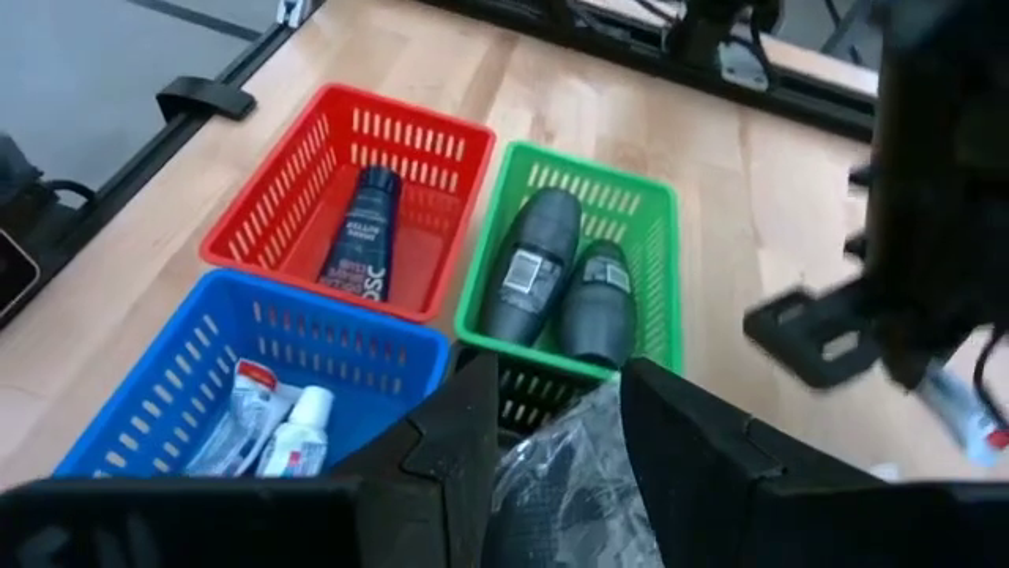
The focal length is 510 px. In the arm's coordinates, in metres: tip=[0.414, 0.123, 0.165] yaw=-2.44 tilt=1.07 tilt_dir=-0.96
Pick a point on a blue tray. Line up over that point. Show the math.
Blue tray: pixel (339, 351)
Going straight down, the gripper lands at: (469, 553)
Gap right in the picture: about -0.072 m
Gap up in the picture: about 0.079 m
Picture right, in the arm's axes = (cos(yaw), sin(yaw)) = (cos(-2.44), sin(-2.44)) = (-0.764, -0.645)
Picture up, in the arm's axes = (-sin(yaw), cos(yaw)) = (0.645, -0.764)
Move = gap right * picture right + gap up * picture up = -0.072 * (-0.764, -0.645) + 0.079 * (0.645, -0.764) = (0.106, -0.014) m
Goal = tip + move = (0.414, 0.123) + (0.106, -0.014) = (0.520, 0.109) m
Distance to move = sqrt(0.106^2 + (-0.014)^2) = 0.107 m
Already lined up (within 0.02 m)? 0.107 >= 0.02, so no
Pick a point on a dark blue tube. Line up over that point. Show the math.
Dark blue tube: pixel (366, 229)
Going straight down, the gripper lands at: (469, 553)
Gap right in the picture: about -0.074 m
Gap up in the picture: about 0.161 m
Picture right, in the arm's axes = (cos(yaw), sin(yaw)) = (cos(-2.44), sin(-2.44)) = (-0.764, -0.645)
Picture up, in the arm's axes = (-sin(yaw), cos(yaw)) = (0.645, -0.764)
Move = gap right * picture right + gap up * picture up = -0.074 * (-0.764, -0.645) + 0.161 * (0.645, -0.764) = (0.160, -0.075) m
Goal = tip + move = (0.414, 0.123) + (0.160, -0.075) = (0.574, 0.048) m
Distance to move = sqrt(0.160^2 + (-0.075)^2) = 0.177 m
Already lined up (within 0.02 m)? 0.177 >= 0.02, so no
